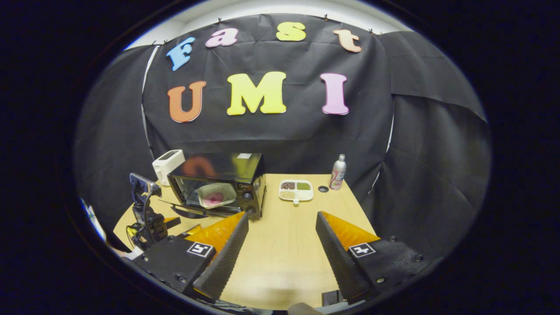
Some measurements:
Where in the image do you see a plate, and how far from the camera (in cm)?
216,195, 47.8 cm
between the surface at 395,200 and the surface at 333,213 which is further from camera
The surface at 395,200 is the farther one.
